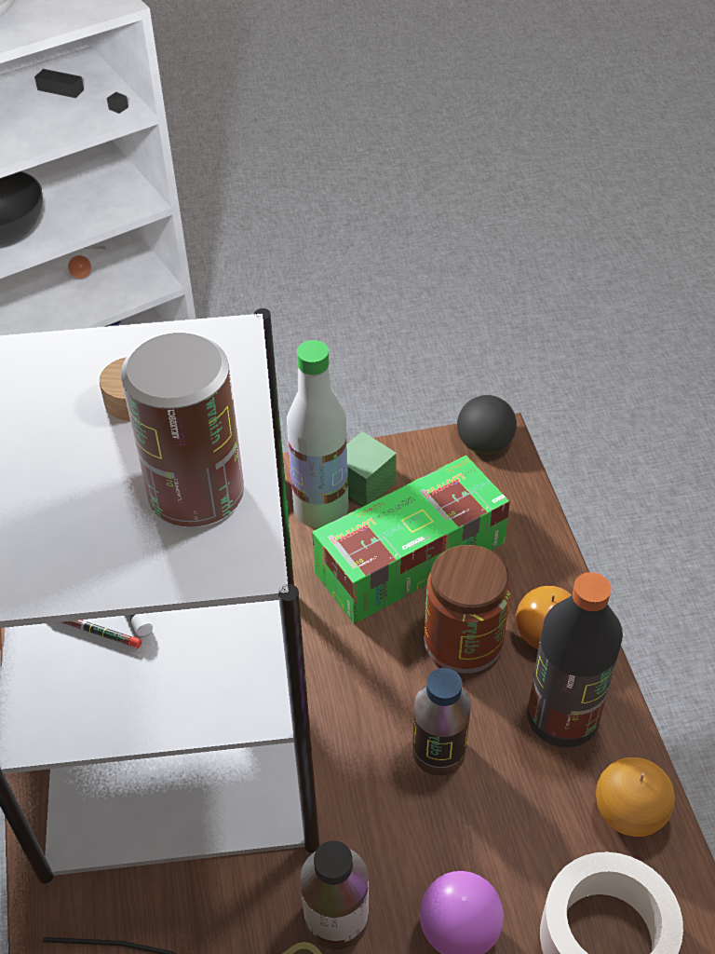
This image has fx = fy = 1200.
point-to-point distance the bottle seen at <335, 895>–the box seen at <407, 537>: 38 centimeters.
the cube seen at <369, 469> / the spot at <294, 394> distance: 103 centimeters.
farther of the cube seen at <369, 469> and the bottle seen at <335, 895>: The cube.
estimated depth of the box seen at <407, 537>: 119 centimeters.
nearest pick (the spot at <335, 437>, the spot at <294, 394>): The spot at <335, 437>.
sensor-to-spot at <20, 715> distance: 92 centimeters.
